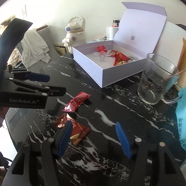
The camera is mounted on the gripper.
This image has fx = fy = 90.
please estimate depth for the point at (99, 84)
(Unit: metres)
0.245
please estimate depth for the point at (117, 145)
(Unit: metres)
0.140
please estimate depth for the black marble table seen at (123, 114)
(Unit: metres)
0.184
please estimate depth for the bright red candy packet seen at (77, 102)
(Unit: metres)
0.201
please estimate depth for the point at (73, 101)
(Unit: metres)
0.197
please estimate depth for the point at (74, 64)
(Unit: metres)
0.337
